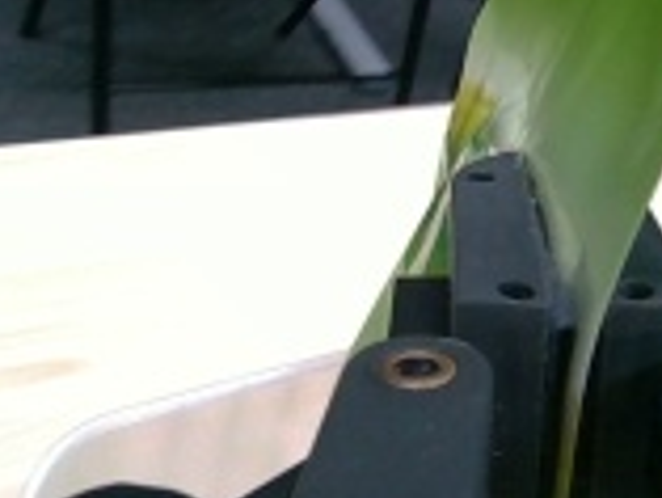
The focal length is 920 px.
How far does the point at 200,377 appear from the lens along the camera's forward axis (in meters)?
0.329

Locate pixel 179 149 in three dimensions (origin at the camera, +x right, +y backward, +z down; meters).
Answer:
(-0.065, -0.415, -0.044)

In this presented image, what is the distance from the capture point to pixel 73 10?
1.600 metres

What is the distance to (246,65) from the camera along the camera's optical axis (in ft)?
5.135

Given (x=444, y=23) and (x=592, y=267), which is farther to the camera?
(x=444, y=23)

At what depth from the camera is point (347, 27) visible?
167.4 centimetres

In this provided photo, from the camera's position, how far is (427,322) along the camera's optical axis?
93mm

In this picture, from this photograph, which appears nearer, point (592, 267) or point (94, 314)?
point (592, 267)

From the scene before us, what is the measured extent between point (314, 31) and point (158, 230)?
4.484 ft

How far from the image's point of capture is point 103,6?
43.15 inches

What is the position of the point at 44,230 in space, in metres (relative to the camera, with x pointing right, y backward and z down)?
(-0.106, -0.364, -0.007)

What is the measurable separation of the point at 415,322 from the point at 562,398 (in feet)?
0.057

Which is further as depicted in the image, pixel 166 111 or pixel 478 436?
pixel 166 111

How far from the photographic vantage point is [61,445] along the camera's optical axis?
200 mm

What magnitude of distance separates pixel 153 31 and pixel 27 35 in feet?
0.631

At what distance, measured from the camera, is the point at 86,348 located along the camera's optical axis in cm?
32.9

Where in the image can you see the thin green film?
(621, 61)

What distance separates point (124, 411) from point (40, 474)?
2.0cm
